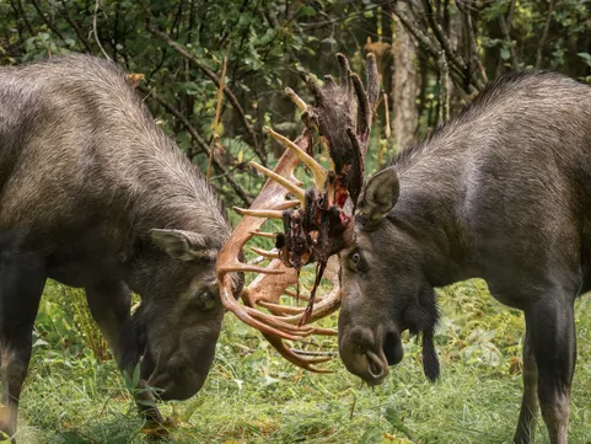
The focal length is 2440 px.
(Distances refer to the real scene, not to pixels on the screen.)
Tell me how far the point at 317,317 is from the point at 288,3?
320 inches

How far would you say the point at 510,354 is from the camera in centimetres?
1694

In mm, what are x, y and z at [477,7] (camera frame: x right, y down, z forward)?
(1677, -1971, 22484)

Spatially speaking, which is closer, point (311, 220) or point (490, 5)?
point (311, 220)

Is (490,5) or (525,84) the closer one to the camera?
(525,84)

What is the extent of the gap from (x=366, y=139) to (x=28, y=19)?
750cm

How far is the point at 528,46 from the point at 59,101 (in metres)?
15.6

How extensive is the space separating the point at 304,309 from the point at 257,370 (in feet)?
13.5

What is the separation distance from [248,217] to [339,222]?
2.68 feet

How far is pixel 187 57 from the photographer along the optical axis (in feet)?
60.7

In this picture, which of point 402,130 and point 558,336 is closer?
point 558,336

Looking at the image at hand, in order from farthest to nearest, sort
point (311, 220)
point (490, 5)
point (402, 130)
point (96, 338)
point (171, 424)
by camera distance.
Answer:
point (402, 130)
point (490, 5)
point (96, 338)
point (171, 424)
point (311, 220)

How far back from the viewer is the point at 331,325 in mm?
17565

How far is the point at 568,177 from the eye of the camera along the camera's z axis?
12.1 meters

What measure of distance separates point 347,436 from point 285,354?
1.12 m

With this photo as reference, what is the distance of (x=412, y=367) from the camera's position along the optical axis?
16.2 m

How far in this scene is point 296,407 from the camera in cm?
1469

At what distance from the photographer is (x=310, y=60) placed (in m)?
38.3

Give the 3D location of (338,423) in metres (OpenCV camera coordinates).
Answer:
(0.25, 1.15, 13.90)

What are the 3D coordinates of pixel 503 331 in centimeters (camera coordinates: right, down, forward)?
(147, 77, 1726)

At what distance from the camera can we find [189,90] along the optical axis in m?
18.4

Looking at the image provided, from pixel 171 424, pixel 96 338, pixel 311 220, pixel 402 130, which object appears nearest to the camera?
pixel 311 220

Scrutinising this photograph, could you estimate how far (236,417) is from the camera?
558 inches
